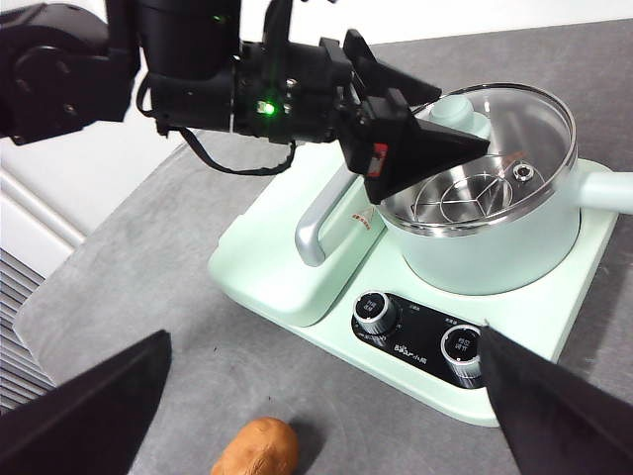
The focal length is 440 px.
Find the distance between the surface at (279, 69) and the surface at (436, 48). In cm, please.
The real-world distance between the surface at (279, 69) and the surface at (436, 48) is approximately 57.8 centimetres.
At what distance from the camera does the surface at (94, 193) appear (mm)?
The surface at (94, 193) sits 1450 millimetres from the camera.
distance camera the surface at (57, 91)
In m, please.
The camera is separated from the surface at (57, 91) by 0.258 metres.
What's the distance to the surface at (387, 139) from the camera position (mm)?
From where the picture was taken, the surface at (387, 139) is about 280 millimetres away.
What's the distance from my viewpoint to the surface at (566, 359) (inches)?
From the viewpoint of this photo, the surface at (566, 359) is 14.0 inches away.
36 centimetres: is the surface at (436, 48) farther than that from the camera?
yes
